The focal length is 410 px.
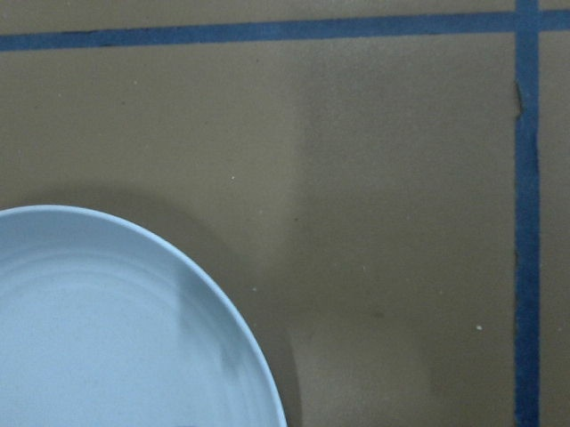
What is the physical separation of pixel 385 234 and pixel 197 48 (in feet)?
0.436

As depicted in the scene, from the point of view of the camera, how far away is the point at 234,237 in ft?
0.655

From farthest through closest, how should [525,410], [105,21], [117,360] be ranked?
[105,21] → [117,360] → [525,410]

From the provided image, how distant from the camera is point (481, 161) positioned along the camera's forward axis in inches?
7.26

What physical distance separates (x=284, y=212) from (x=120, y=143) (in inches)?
3.69

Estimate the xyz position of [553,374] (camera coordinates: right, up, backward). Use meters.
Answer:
(0.113, -0.068, -0.173)

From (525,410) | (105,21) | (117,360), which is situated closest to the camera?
(525,410)

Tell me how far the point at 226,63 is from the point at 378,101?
0.078 meters

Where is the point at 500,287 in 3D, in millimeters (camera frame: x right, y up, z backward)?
(93, -33, -179)

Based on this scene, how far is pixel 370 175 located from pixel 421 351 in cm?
8.2

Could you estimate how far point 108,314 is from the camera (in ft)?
0.659

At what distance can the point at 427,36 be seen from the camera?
0.633ft

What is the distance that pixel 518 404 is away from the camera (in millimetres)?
174

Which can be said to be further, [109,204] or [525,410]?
[109,204]

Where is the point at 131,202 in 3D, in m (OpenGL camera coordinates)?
(-0.079, 0.005, -0.210)

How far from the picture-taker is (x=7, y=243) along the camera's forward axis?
0.198 metres

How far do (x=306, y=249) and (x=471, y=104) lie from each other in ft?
0.329

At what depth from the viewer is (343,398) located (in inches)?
7.30

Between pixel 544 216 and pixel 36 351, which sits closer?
pixel 544 216

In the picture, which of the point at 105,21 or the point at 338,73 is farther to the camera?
the point at 105,21

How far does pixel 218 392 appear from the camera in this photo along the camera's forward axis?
0.187 metres

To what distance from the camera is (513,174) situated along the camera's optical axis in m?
0.182

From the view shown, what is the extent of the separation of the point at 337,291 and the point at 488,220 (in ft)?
0.242
